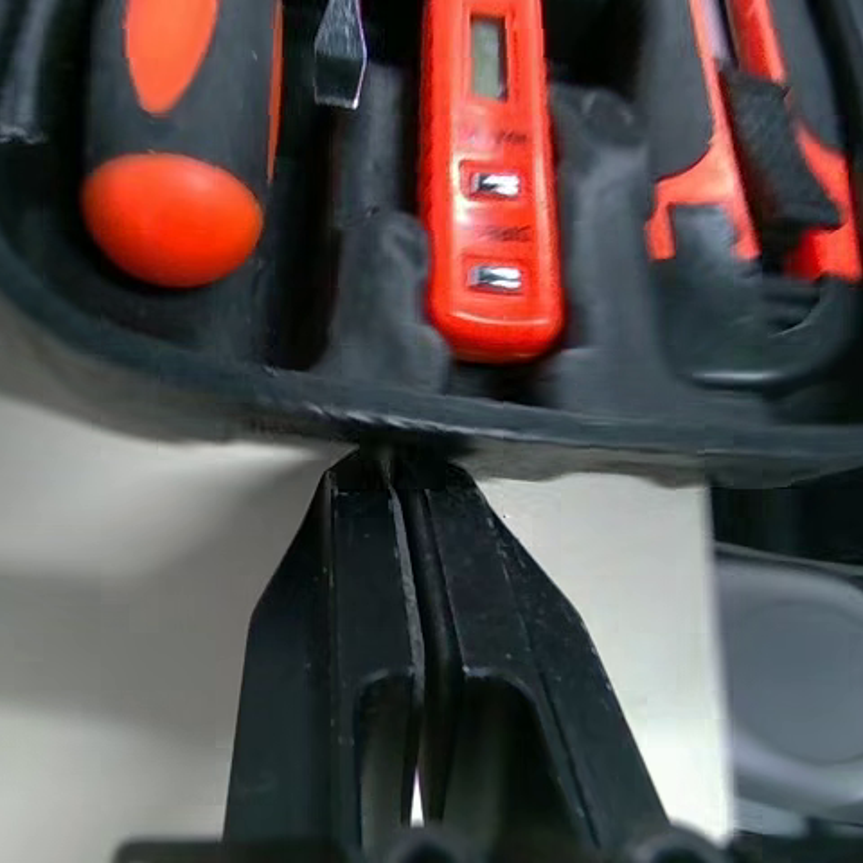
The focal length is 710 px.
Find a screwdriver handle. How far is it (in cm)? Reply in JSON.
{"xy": [180, 162], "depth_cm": 8.6}
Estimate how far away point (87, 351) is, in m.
0.07
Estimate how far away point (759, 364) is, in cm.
10.9
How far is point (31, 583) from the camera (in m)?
0.10
